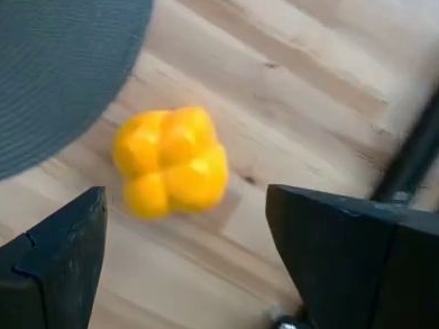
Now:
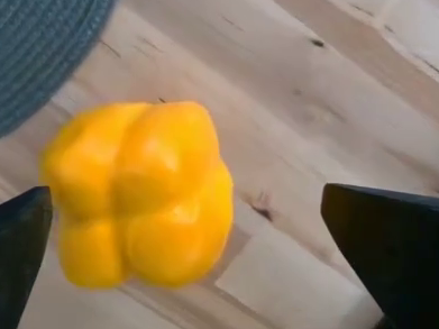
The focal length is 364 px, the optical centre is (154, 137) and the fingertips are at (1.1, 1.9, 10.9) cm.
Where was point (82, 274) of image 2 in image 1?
[145, 206]
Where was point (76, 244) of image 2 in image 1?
[140, 188]
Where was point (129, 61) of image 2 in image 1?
[153, 86]
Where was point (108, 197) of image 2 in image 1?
[157, 158]
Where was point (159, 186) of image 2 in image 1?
[185, 149]
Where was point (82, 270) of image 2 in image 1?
[145, 203]
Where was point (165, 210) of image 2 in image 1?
[189, 163]
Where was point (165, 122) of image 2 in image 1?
[185, 116]
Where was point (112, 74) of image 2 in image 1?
[142, 96]
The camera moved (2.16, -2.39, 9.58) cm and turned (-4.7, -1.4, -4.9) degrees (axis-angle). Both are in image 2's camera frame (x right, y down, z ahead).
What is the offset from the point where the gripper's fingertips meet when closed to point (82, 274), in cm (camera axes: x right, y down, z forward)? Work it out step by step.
In image 1: (145, 206)
Lens distortion: small
Without the rotation = (145, 206) rotated by (4.7, 1.4, 4.9) degrees = (149, 175)
Parallax in y = 175 - 274 = -99 px
Pixels from centre = 175 - 137 = 38 px
Depth = (focal length · move down - pixels from centre · move ahead) / parallax = (364 · (-2.39) - 38 · 9.58) / (-99) = (-869.96 - 364.04) / (-99) = -1234 / (-99) = 12.5 cm
Right of the camera = (x - centre x) · depth / focal length = (82 - 154) · 12.5 / 364 = -2.5 cm
Down from the camera = (y - centre y) · depth / focal length = (274 - 137) · 12.5 / 364 = 4.7 cm
Offset = (right, down, depth) - fingertips = (-2.5, 4.7, 12.5) - (1.1, 1.9, 10.9) = (-3.6, 2.8, 1.6) cm
Between the fingers? no
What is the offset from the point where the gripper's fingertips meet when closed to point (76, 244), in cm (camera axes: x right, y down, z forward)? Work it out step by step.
In image 1: (140, 188)
Lens distortion: small
Without the rotation = (140, 188) rotated by (4.7, 1.4, 4.9) degrees = (146, 157)
Parallax in y = 157 - 244 = -87 px
Pixels from centre = 157 - 137 = 20 px
Depth = (focal length · move down - pixels from centre · move ahead) / parallax = (364 · (-2.39) - 20 · 9.58) / (-87) = (-869.96 - 191.6) / (-87) = -1061.56 / (-87) = 12.2 cm
Right of the camera = (x - centre x) · depth / focal length = (76 - 154) · 12.2 / 364 = -2.6 cm
Down from the camera = (y - centre y) · depth / focal length = (244 - 137) · 12.2 / 364 = 3.6 cm
Offset = (right, down, depth) - fingertips = (-2.6, 3.6, 12.2) - (1.1, 1.9, 10.9) = (-3.7, 1.7, 1.3) cm
Between the fingers? no
